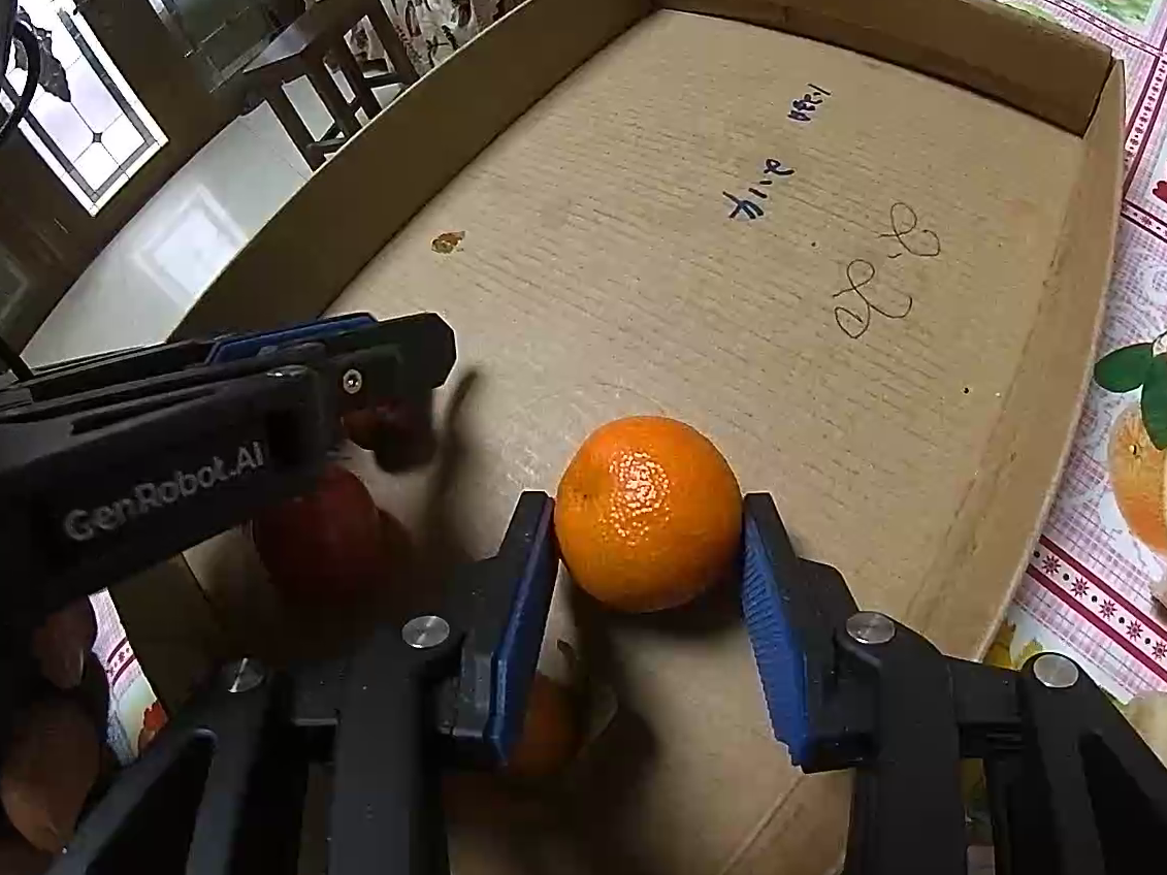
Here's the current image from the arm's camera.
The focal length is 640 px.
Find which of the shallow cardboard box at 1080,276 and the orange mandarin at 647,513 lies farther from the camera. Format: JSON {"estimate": "shallow cardboard box"}
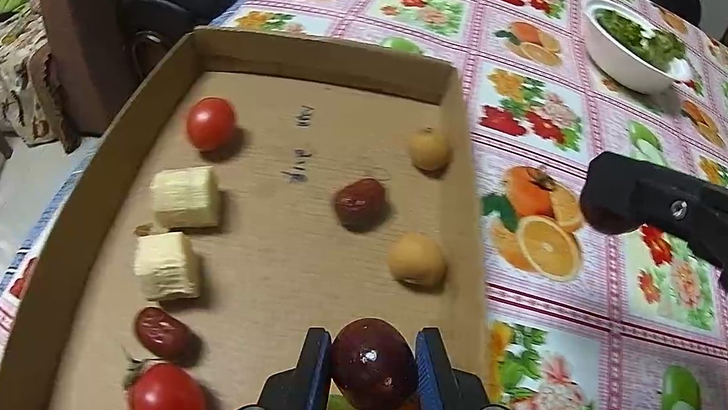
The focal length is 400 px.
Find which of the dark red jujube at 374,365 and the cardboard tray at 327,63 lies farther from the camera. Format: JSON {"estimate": "cardboard tray"}
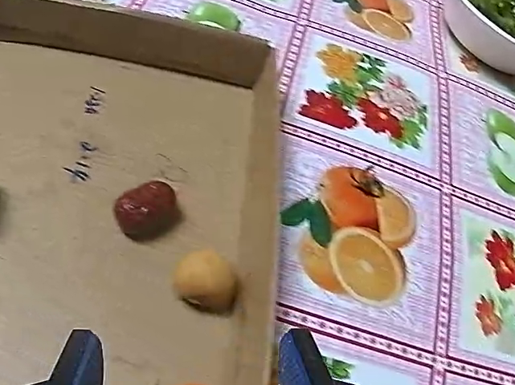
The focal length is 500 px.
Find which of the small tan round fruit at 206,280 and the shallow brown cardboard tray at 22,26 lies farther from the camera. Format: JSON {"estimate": "shallow brown cardboard tray"}
